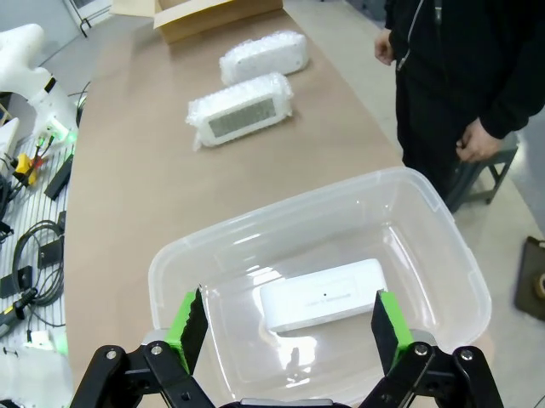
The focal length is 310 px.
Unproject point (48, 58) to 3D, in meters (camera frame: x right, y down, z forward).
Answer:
(-3.116, -2.141, 3.085)

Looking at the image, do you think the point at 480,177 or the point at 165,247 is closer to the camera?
the point at 165,247

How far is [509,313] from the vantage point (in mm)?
1070

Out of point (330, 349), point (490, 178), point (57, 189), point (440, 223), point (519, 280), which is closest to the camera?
point (440, 223)

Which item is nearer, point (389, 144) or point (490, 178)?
point (389, 144)

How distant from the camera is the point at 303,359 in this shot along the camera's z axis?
0.34 metres

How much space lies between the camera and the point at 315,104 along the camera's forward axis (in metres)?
0.53

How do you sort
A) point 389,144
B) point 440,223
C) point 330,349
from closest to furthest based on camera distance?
point 440,223 → point 330,349 → point 389,144

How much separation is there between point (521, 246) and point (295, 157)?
4.698 feet

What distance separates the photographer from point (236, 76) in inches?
21.35

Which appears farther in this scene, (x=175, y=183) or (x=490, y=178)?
(x=490, y=178)

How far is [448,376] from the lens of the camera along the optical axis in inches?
3.09

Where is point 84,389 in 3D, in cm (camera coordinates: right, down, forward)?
(-5.5, 5.2, 6.8)

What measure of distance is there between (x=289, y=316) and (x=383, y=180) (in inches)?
7.05

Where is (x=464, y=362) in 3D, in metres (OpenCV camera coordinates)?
(0.061, 0.048, 0.077)

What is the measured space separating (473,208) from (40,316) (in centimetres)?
176.8

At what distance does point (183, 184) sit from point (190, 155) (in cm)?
6.2

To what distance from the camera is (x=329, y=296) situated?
0.994ft

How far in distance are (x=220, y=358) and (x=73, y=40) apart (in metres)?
4.67

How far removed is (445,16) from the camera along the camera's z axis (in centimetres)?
41.7

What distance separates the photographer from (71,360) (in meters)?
0.37

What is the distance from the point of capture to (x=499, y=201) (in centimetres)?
132.1

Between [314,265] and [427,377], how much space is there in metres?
0.31
